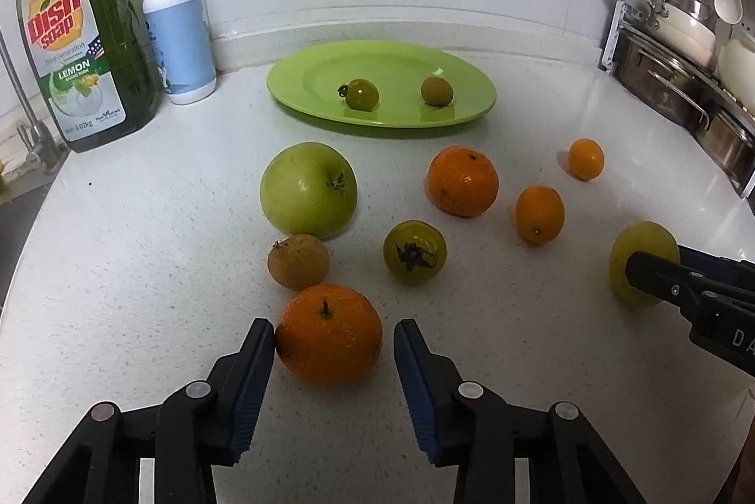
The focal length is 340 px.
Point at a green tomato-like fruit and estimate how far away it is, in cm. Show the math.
Position in the image: (414, 247)
Edges: (392, 228), (437, 273)
Apparent span = sqrt((437 - 392)^2 + (273 - 228)^2) = 64 px
Actual span ≈ 2.9 cm
Depth = focal length * actual span / apparent span = 340 * 2.9 / 64 = 15.4 cm
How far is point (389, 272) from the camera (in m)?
0.17
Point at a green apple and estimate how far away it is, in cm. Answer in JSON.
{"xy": [308, 193], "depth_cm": 14.9}
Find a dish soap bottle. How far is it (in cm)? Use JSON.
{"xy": [172, 6], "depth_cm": 22.3}
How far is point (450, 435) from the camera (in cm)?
6.5
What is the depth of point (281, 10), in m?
0.33
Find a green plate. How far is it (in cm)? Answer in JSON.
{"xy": [305, 79], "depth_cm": 30.1}
